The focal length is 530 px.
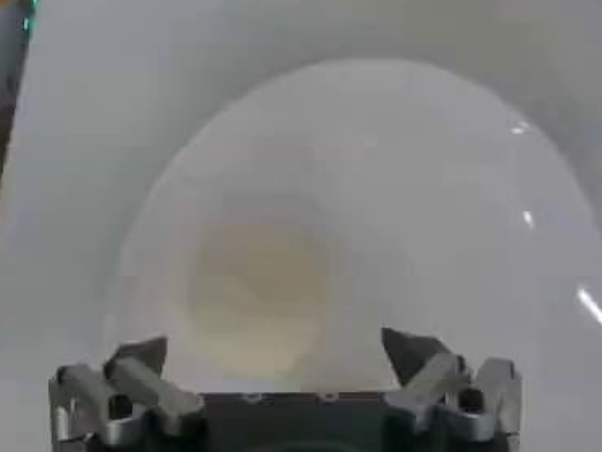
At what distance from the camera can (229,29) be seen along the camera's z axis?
29.6cm

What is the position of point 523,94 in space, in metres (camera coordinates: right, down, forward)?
(0.144, -0.086, 0.355)

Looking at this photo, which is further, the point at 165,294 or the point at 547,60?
the point at 547,60

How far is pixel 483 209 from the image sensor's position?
0.335 metres

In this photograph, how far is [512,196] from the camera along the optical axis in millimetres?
336

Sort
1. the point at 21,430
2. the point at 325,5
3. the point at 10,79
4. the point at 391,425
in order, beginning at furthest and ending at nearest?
the point at 10,79 > the point at 325,5 > the point at 21,430 > the point at 391,425

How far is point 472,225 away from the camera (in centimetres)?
33.6

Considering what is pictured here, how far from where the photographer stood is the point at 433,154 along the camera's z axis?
0.320 metres

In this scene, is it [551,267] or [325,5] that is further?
[551,267]

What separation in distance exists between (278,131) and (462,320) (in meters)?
0.164

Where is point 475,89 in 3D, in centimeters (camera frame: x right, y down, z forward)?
(10.0, -7.9, 31.3)

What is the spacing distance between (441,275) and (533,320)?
2.76 inches

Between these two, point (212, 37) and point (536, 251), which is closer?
point (212, 37)

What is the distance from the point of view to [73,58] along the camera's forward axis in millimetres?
270

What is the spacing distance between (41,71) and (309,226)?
168mm

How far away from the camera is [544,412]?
351 mm

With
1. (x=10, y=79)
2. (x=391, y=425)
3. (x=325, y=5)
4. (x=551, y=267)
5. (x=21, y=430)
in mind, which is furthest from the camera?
(x=10, y=79)

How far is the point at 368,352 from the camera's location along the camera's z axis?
0.319 metres

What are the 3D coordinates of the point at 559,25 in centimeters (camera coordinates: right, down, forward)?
(17.2, -13.4, 36.5)

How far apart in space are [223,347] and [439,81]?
0.194 metres

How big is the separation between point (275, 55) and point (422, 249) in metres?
0.145

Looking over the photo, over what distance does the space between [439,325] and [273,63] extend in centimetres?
18.7

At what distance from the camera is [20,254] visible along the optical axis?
262mm
